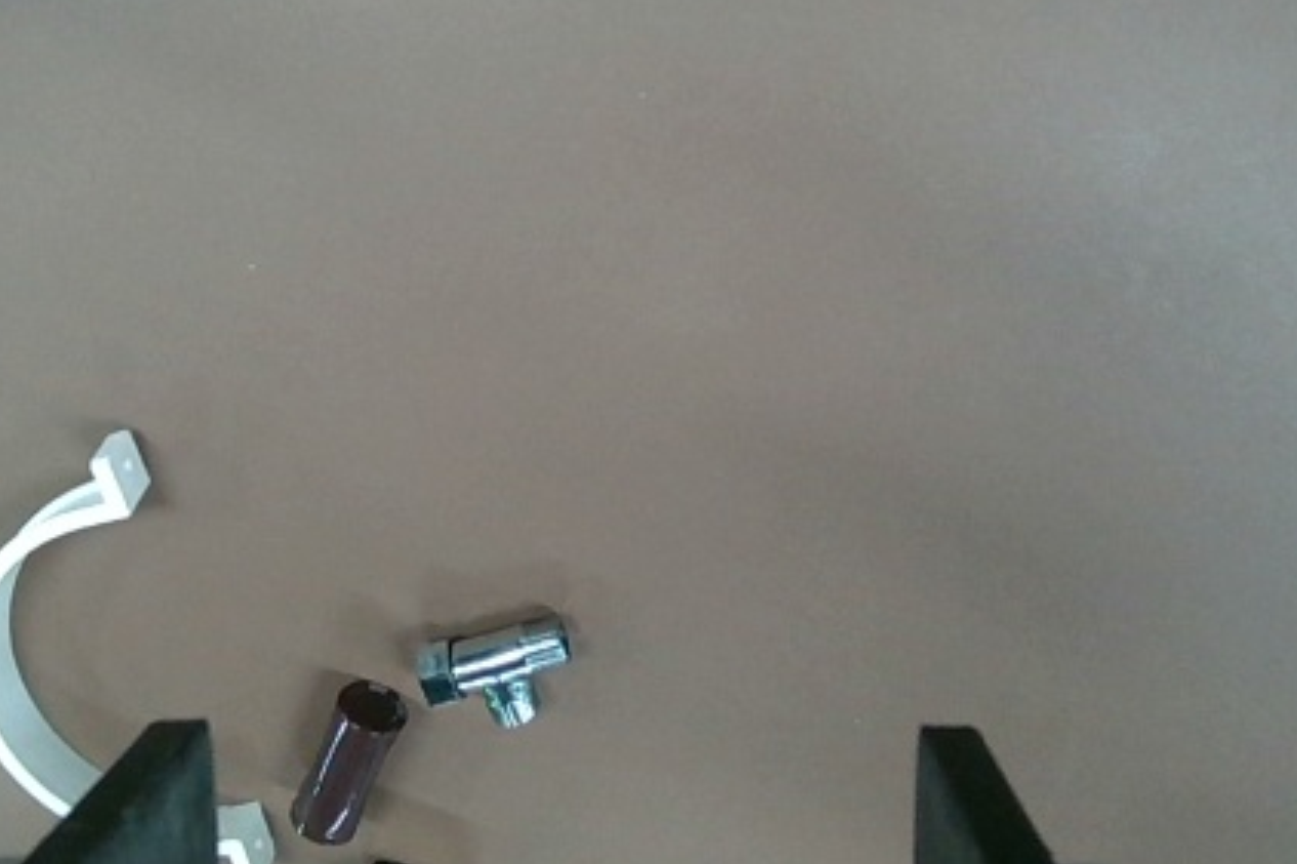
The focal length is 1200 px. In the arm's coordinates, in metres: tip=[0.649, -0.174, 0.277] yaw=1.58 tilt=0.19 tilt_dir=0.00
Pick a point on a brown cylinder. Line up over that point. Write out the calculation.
Brown cylinder: pixel (367, 721)
Where the gripper would land: (610, 301)
Offset right in the image ~ -0.101 m
Offset up in the image ~ -0.164 m
Image right, in the arm's axes = (cos(yaw), sin(yaw)) = (cos(1.58), sin(1.58)) = (-0.009, 1.000)
Image up, in the arm's axes = (-sin(yaw), cos(yaw)) = (-1.000, -0.009)
Move = offset right * image right + offset up * image up = -0.101 * (-0.009, 1.000) + (-0.164) * (-1.000, -0.009) = (0.165, -0.100) m
New position = tip + move = (0.649, -0.174) + (0.165, -0.100) = (0.814, -0.274) m
Distance to move = sqrt(0.165**2 + (-0.100)**2) = 0.193 m
Already lined up (within 0.02 m)? 0.193 >= 0.02, so no
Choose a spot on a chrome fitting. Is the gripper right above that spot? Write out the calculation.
Chrome fitting: pixel (490, 665)
Where the gripper would land: (610, 301)
Offset right in the image ~ -0.050 m
Offset up in the image ~ -0.142 m
Image right, in the arm's axes = (cos(yaw), sin(yaw)) = (cos(1.58), sin(1.58)) = (-0.009, 1.000)
Image up, in the arm's axes = (-sin(yaw), cos(yaw)) = (-1.000, -0.009)
Move = offset right * image right + offset up * image up = -0.050 * (-0.009, 1.000) + (-0.142) * (-1.000, -0.009) = (0.142, -0.049) m
New position = tip + move = (0.649, -0.174) + (0.142, -0.049) = (0.791, -0.223) m
Distance to move = sqrt(0.142**2 + (-0.049)**2) = 0.150 m
Lined up (within 0.02 m)? 0.150 >= 0.02, so no
